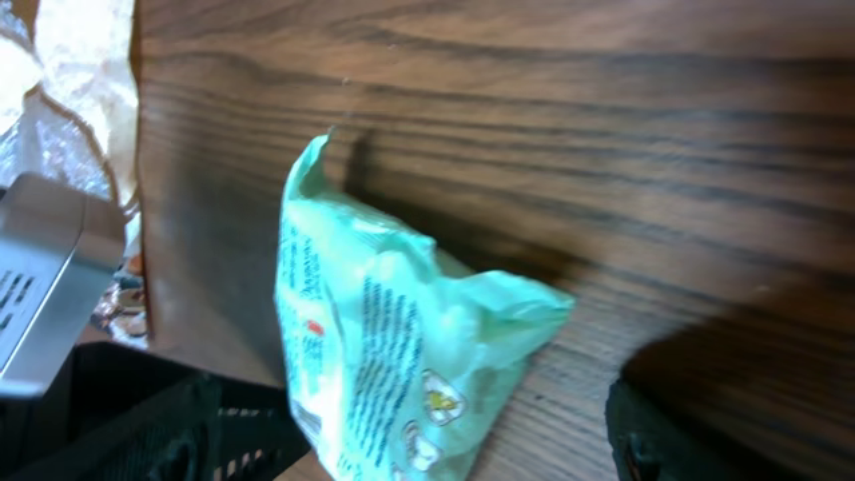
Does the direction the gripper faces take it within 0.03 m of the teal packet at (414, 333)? Yes
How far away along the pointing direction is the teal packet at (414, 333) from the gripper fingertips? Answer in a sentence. The remaining forward travel before the fingers are even with the teal packet at (414, 333) is 0.6 cm.
